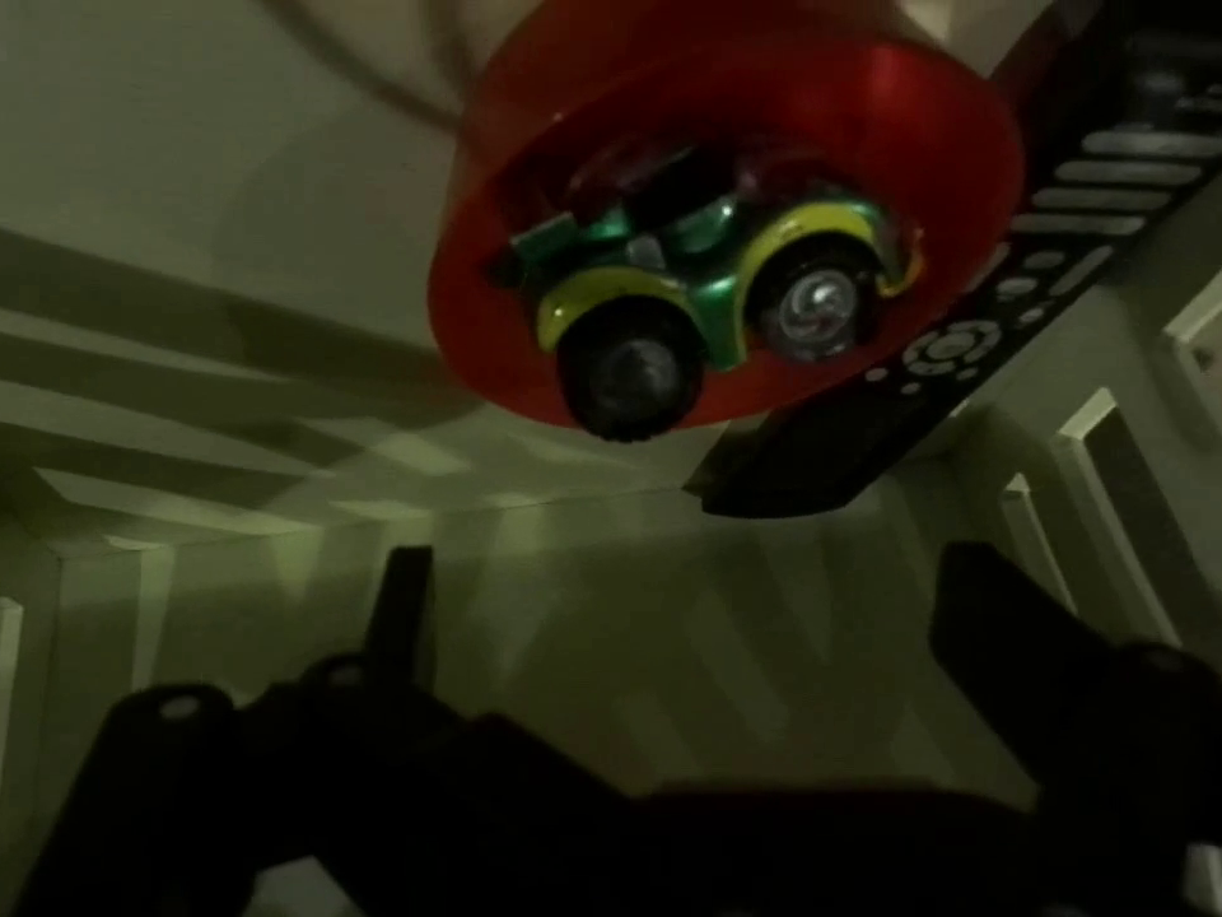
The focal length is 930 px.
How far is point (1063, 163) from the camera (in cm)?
20.6
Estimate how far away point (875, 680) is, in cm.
35.5
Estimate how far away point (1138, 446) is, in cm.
29.0
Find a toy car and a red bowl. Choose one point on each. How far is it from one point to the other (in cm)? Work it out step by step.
Toy car: at (714, 256), depth ≈ 18.4 cm
Red bowl: at (612, 68), depth ≈ 14.9 cm
Offset in the image plane ≈ 3.3 cm
Depth offset = 18.4 - 14.9 = 3.5 cm
Total distance = √(offset in the image plane² + depth offset²) = √(3.3² + 3.5²) = 4.8 cm
